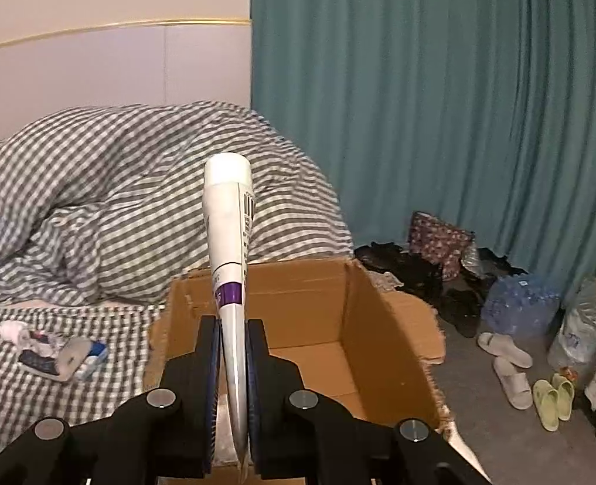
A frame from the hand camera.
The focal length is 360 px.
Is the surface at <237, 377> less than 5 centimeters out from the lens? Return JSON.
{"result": false}
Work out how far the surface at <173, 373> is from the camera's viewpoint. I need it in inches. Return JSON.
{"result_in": 3.4}
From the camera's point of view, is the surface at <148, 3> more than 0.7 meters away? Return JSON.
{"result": true}
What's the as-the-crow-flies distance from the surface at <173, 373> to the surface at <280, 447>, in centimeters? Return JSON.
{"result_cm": 3.5}
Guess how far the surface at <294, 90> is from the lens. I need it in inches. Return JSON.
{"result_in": 56.7}
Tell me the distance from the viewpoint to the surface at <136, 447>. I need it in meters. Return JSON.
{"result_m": 0.058}
